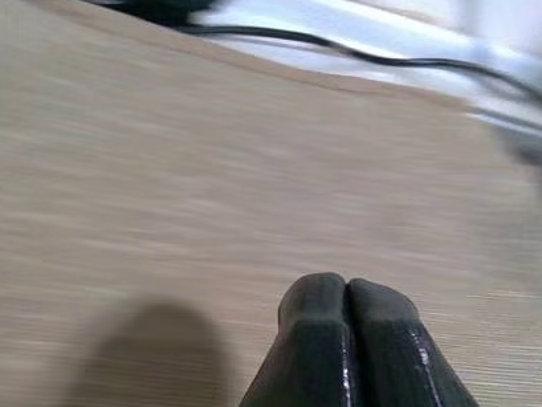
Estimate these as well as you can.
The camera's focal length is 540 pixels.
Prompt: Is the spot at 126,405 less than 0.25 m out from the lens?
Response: yes

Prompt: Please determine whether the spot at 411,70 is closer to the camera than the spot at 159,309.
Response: no

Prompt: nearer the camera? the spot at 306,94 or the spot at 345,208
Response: spot at 345,208

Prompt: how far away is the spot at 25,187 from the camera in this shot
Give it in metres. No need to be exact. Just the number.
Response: 0.18

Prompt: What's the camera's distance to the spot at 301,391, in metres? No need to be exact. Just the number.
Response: 0.06

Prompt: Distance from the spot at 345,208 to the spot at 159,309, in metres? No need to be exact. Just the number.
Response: 0.10

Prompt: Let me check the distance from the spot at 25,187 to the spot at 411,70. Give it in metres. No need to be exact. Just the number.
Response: 0.33

